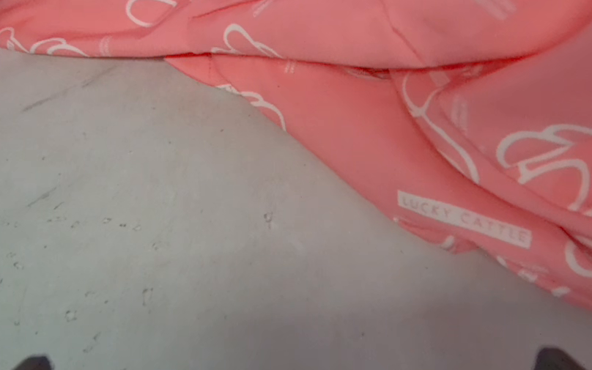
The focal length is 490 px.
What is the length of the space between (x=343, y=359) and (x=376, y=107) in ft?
0.28

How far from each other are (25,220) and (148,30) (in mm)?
96

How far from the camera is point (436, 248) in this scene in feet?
0.60

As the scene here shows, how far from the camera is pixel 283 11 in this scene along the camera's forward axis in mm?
179

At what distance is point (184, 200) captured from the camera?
19.7 centimetres

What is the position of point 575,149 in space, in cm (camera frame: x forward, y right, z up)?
(15.1, 8.4, 1.1)

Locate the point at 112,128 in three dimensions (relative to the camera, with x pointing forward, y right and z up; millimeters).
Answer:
(218, -82, 24)

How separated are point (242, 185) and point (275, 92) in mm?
40

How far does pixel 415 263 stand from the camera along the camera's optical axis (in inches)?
7.09

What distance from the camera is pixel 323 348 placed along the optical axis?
0.17 m

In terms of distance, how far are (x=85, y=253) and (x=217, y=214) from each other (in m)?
0.05

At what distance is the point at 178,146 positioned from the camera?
212 millimetres

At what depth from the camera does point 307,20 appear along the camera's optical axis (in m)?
0.17

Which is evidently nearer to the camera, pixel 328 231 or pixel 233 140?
pixel 328 231

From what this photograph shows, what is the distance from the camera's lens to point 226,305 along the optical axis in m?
0.17

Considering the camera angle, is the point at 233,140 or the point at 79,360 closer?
the point at 79,360

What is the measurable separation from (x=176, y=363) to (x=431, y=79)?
120 millimetres

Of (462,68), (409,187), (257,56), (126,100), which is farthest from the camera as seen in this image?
(126,100)

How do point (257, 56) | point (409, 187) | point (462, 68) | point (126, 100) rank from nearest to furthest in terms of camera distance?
1. point (462, 68)
2. point (409, 187)
3. point (257, 56)
4. point (126, 100)

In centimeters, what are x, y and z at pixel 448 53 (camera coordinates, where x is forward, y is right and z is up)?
(14.7, 4.6, 3.8)

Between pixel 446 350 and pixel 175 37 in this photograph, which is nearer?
pixel 446 350

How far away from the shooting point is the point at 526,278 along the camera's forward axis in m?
0.17

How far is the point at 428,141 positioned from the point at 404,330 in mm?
63
